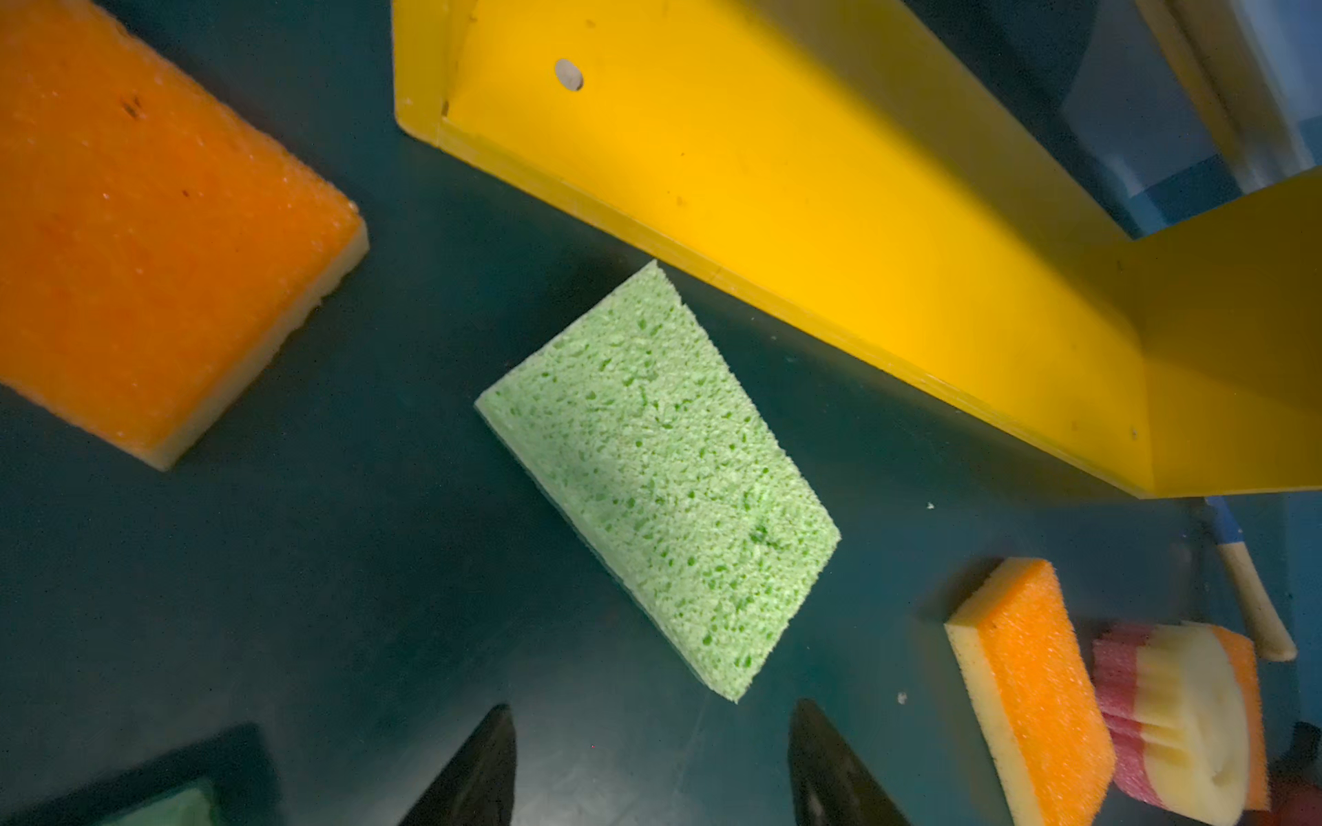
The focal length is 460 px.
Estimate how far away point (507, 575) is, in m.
0.137
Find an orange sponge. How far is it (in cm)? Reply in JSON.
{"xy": [181, 242], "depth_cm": 9.8}
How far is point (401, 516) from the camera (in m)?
0.126
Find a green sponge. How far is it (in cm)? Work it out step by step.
Pixel: (626, 417)
Edges: (563, 331), (789, 618)
Apparent size = √((789 - 563)² + (618 - 331)²) = 365 px
Real size ≈ 11.2 cm
Depth = focal length · real size / apparent size = 460 · 11.2 / 365 = 14.1 cm
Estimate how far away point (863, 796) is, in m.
0.069
